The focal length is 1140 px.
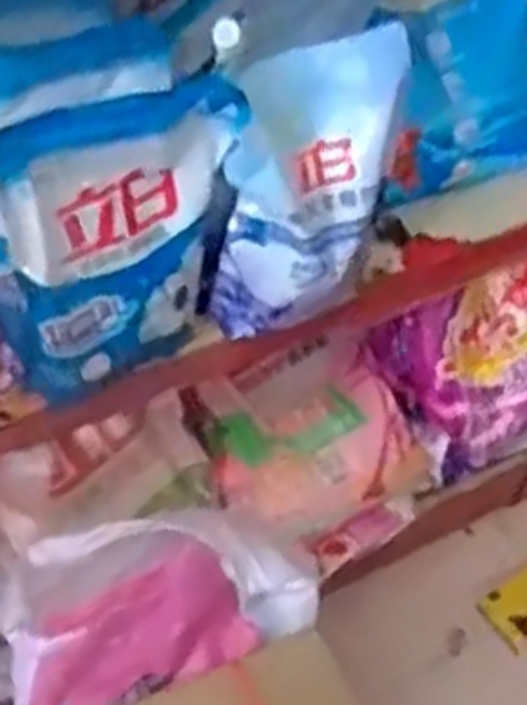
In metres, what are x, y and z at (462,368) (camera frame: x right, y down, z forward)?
(0.234, 0.023, 1.392)

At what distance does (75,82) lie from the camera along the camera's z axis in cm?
87.1

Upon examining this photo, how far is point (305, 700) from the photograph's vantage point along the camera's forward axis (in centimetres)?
121.9

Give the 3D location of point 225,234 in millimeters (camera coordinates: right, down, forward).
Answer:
(-34, -98, 994)

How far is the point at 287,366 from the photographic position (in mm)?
1350

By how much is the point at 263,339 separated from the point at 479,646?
721mm

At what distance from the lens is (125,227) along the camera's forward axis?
2.961ft

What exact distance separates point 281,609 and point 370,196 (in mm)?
542

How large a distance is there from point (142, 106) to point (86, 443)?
44.7 cm

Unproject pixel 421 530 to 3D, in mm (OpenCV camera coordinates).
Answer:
(205, 233, 1495)

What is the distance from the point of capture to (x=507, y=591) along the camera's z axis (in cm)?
153.9

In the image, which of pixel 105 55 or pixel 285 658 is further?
pixel 285 658

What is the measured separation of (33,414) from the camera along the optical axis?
96.7 centimetres

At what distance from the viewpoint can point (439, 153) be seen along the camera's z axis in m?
1.106

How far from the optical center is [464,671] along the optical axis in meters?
1.552

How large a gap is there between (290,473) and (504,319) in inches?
12.77

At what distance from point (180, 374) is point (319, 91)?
263 millimetres

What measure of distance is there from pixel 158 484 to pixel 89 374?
0.949ft

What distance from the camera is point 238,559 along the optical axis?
1128mm
